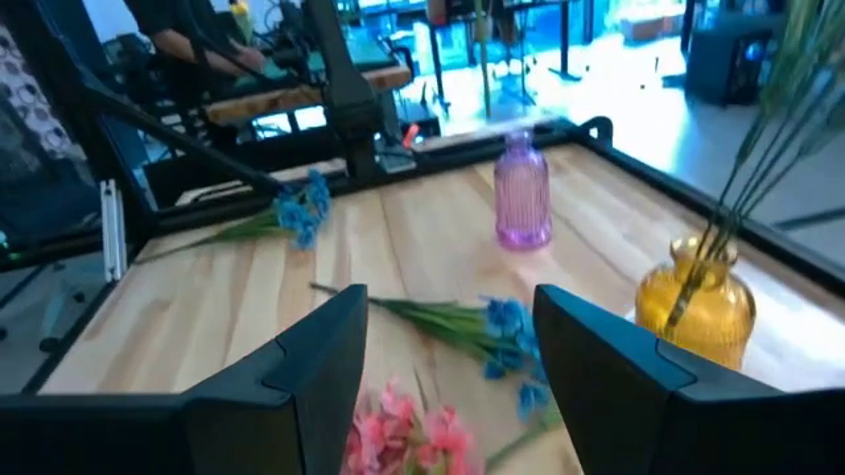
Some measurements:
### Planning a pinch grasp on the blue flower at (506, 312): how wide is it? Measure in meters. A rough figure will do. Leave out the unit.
0.03

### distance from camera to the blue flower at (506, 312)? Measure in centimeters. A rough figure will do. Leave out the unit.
35

